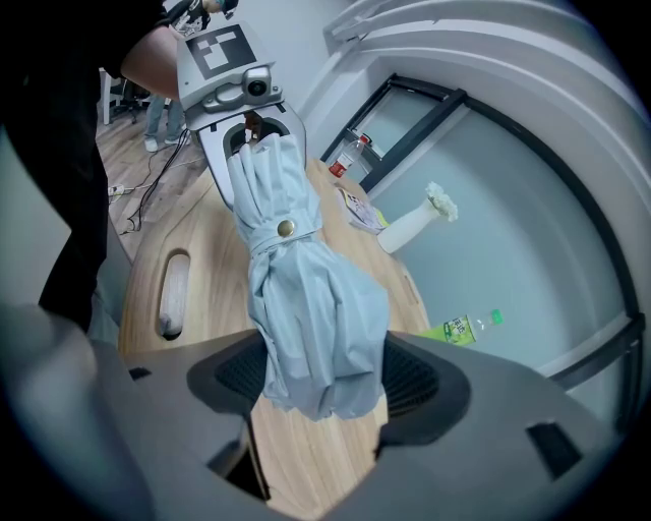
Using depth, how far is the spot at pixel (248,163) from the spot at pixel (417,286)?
about 107.1 centimeters
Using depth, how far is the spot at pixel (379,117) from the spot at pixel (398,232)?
about 154.1 centimeters
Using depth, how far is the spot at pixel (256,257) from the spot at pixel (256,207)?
about 4.4 centimeters
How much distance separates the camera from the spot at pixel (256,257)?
about 9.7 centimeters
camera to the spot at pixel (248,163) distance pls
about 10.8 centimeters
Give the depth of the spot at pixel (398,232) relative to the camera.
about 54.7 centimeters
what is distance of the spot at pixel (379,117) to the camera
about 123.1 centimeters
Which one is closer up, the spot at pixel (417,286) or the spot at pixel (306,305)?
the spot at pixel (306,305)
